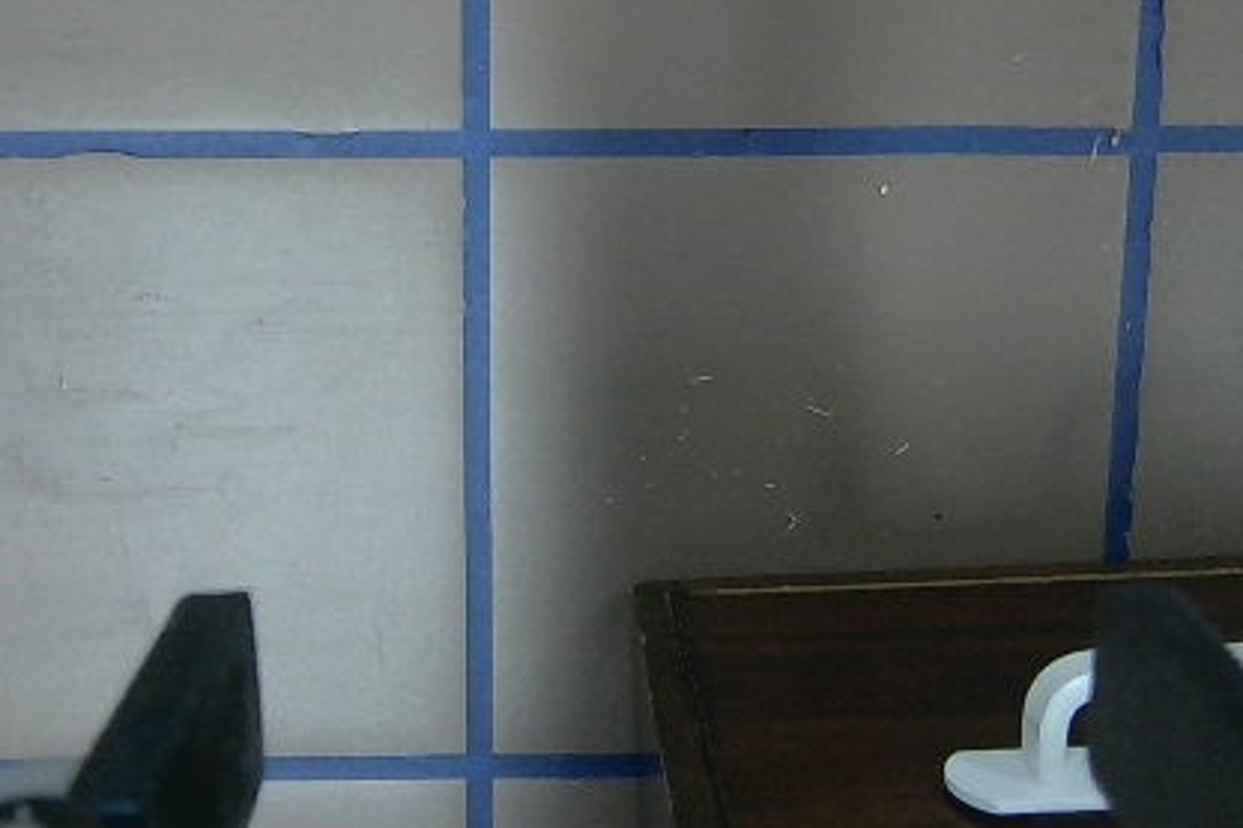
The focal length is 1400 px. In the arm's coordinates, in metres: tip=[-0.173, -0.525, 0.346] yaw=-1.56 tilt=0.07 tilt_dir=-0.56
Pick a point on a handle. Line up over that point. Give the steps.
Handle: at (1032, 778)
Spot straight below the gripper: (591, 235)
Gap right in the image ≈ 0.106 m
Gap up in the image ≈ -0.121 m
Image right, in the arm's axes = (cos(yaw), sin(yaw)) = (cos(-1.56), sin(-1.56)) = (0.011, -1.000)
Image up, in the arm's axes = (-sin(yaw), cos(yaw)) = (1.000, 0.011)
Move = gap right · image right + gap up · image up = 0.106 · (0.011, -1.000) + (-0.121) · (1.000, 0.011) = (-0.120, -0.107) m
Goal = tip + move = (-0.173, -0.525) + (-0.120, -0.107) = (-0.293, -0.632) m
Length of the move = √((-0.120)² + (-0.107)²) = 0.161 m
Lined up to begin with (within 0.02 m)? 0.161 ≥ 0.02, so no
